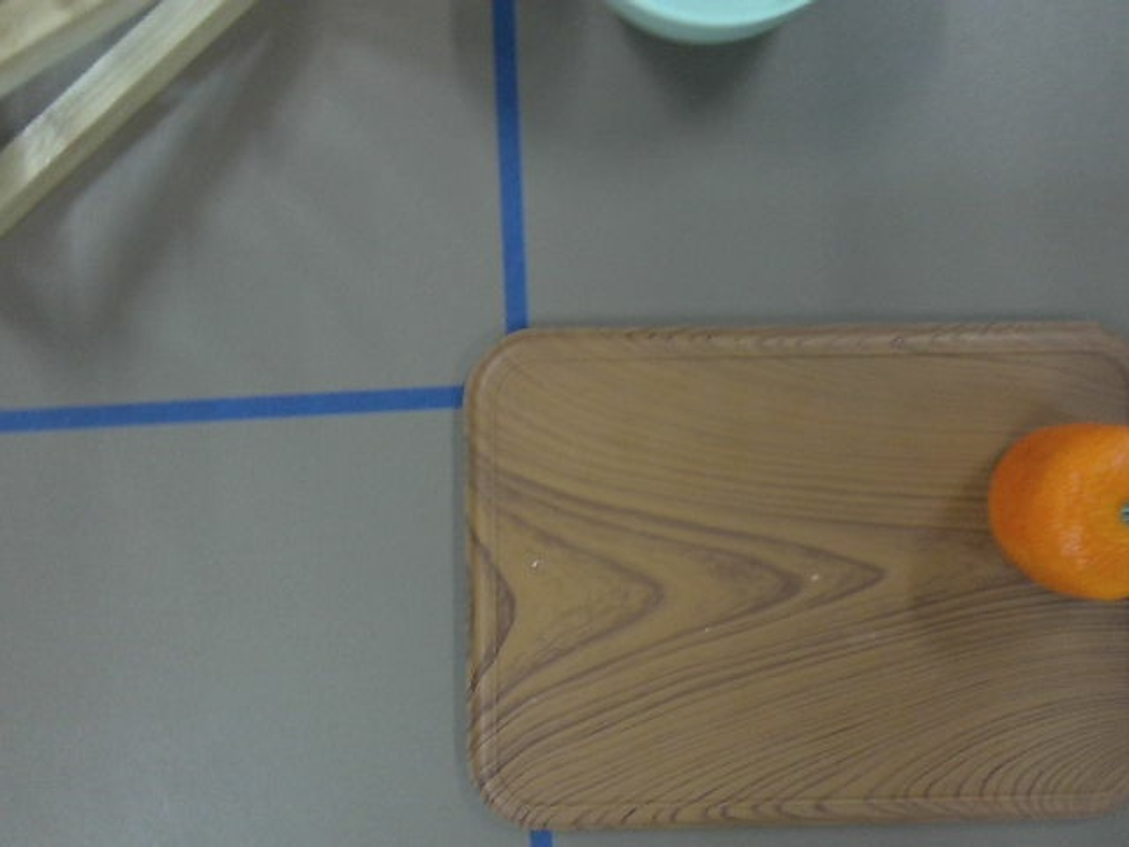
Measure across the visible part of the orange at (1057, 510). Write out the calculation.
Actual size ~ 6.6 cm
Edge pixels: (1057, 426), (1057, 592)
Size in pixels = 592 - 426 = 166 px
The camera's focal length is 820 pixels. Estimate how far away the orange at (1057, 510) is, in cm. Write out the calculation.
Depth = focal length * actual size / size in pixels = 820 * 6.6 / 166 = 32.6 cm
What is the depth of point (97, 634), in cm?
36.7
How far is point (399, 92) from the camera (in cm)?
37.0
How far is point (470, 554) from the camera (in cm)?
36.3
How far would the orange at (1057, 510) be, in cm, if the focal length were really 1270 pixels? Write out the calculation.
Depth = focal length * actual size / size in pixels = 1270 * 6.6 / 166 = 50.5 cm
